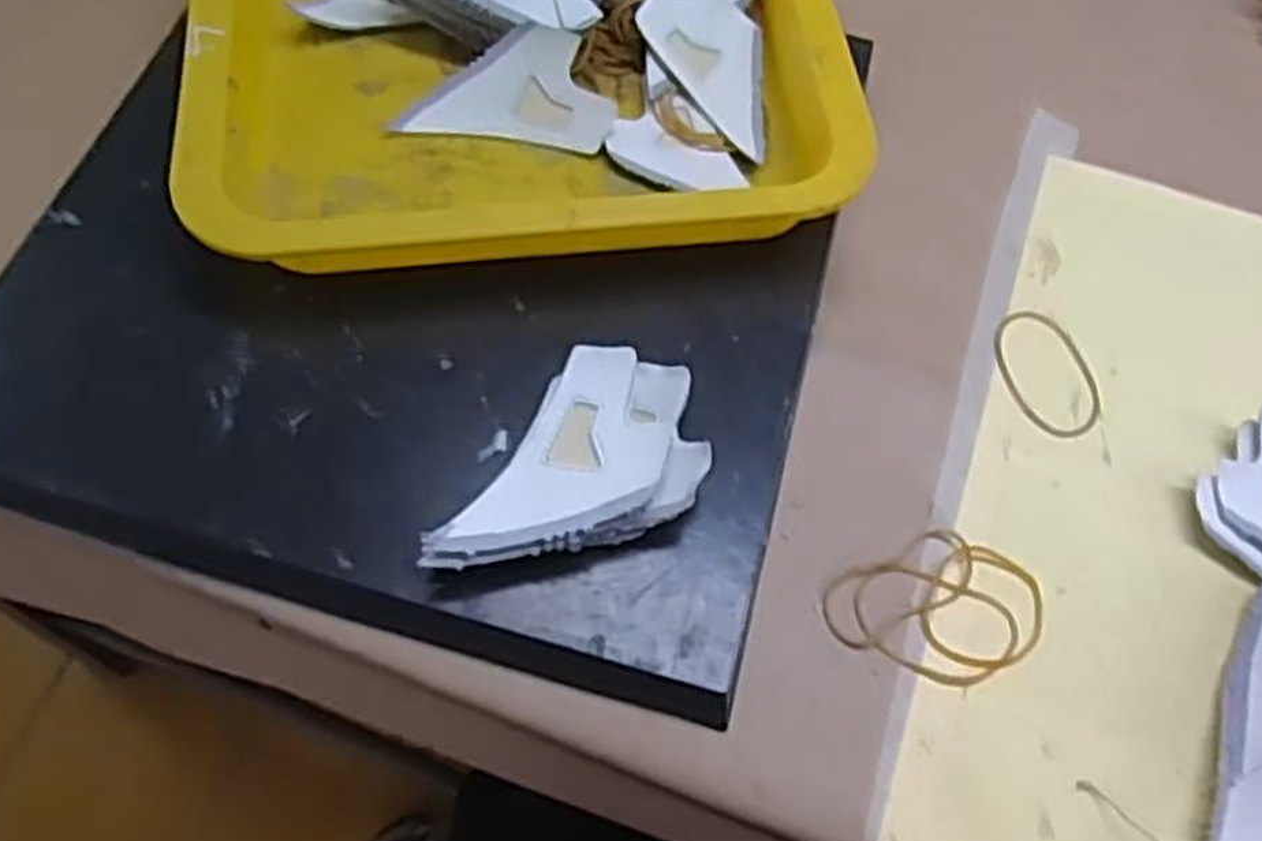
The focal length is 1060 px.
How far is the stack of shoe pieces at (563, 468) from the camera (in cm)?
35.8
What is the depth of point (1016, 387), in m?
0.427
